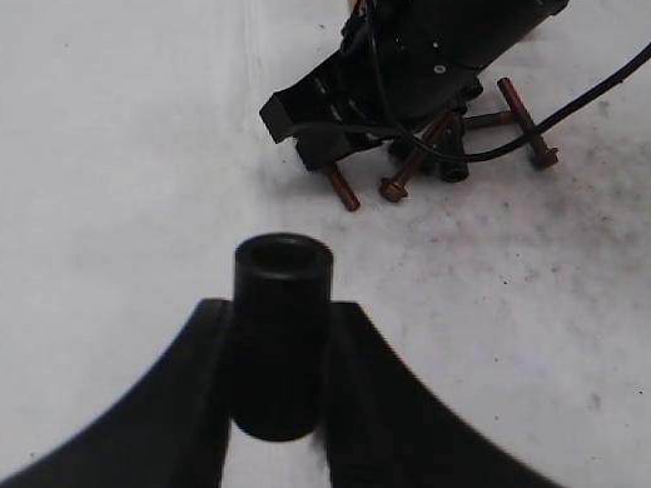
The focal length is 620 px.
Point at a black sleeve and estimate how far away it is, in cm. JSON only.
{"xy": [284, 342], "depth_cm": 10.5}
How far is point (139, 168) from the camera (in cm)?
38.7
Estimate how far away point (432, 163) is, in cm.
42.5
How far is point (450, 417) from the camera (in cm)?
7.8
